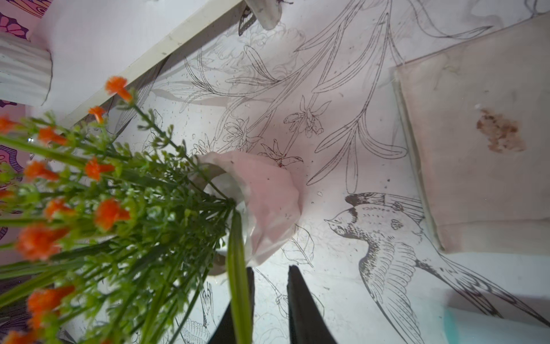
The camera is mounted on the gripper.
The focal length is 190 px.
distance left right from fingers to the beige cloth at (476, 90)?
My estimate is 13.5 cm right.
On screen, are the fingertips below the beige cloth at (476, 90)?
Yes.
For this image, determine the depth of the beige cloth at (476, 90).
I'd say 12.6 cm.
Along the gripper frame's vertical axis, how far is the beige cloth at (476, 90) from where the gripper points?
Go 7.4 cm up.
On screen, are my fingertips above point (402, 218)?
No.
